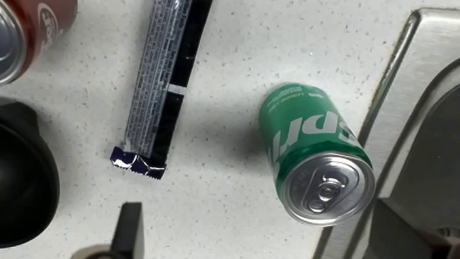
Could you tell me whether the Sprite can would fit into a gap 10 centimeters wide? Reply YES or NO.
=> YES
